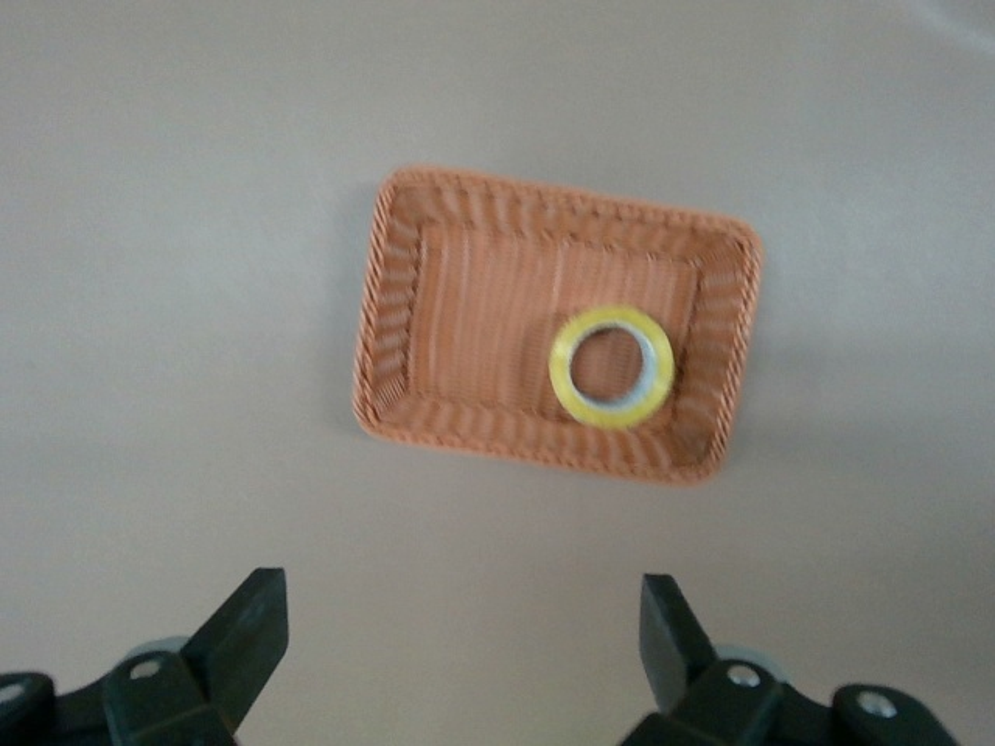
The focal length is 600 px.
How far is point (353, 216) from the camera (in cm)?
58.7
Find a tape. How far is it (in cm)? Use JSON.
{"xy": [633, 407], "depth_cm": 56.4}
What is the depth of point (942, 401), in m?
0.613
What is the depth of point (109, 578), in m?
0.635
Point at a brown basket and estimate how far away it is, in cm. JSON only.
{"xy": [482, 260], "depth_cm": 59.3}
